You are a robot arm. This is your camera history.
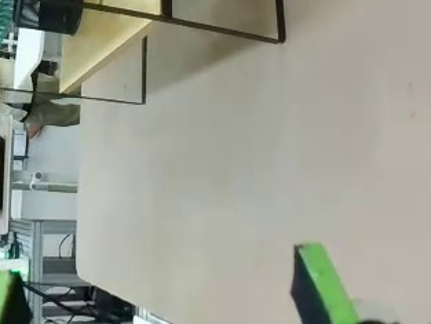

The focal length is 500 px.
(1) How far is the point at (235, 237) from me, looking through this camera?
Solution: It's 629 mm away.
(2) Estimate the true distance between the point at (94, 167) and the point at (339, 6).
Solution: About 770 mm, straight-line.
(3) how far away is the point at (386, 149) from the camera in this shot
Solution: The depth is 432 mm.
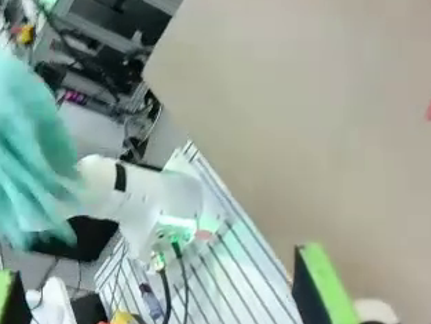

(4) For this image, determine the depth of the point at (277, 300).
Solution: 780 mm or so.
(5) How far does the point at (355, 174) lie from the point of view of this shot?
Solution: I'd say 576 mm.
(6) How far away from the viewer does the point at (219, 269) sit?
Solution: It's 890 mm away.
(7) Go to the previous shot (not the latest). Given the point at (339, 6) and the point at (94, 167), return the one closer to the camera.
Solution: Closer: the point at (339, 6)
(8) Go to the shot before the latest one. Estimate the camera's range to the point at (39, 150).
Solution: 4598 mm, roughly.
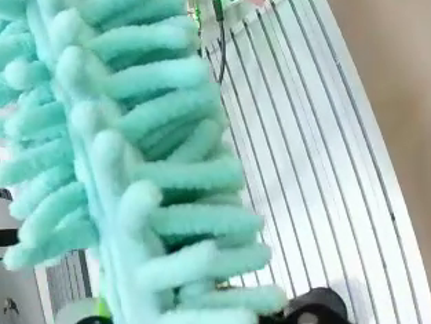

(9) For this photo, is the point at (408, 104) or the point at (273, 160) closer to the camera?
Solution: That's the point at (408, 104).
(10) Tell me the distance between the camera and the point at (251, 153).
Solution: The point at (251, 153) sits about 754 mm away.
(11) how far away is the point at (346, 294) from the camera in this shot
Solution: 643 mm or so.
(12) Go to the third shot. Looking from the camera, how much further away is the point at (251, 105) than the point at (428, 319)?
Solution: Roughly 203 mm farther from the camera.
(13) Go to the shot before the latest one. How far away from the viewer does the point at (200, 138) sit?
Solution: Depth: 812 mm.
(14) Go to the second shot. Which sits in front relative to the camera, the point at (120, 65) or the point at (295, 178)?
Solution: The point at (295, 178), I think.
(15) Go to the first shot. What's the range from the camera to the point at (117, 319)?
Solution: Approximately 2617 mm.
